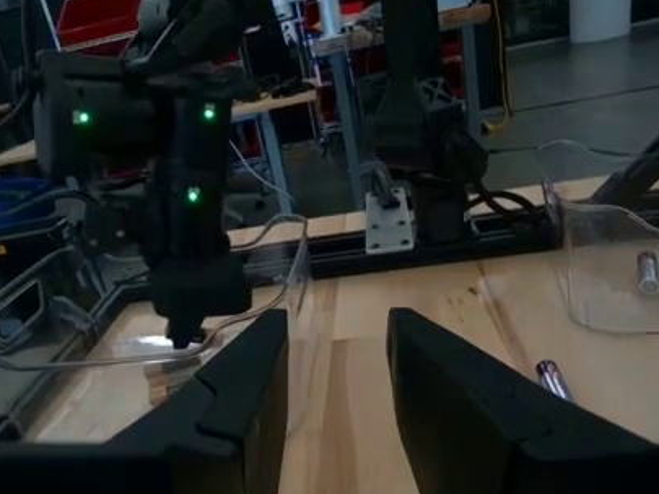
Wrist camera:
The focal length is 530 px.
### Depth to the surface at (64,36), please. Tell me briefly.
3.37m.

### Which is farther out, the surface at (379,491) or the surface at (583,177)? Answer in a sentence.
My answer is the surface at (583,177).

### Which has more distance from the camera: the surface at (641,104) or the surface at (314,65)? Tell me briefly.
The surface at (641,104).

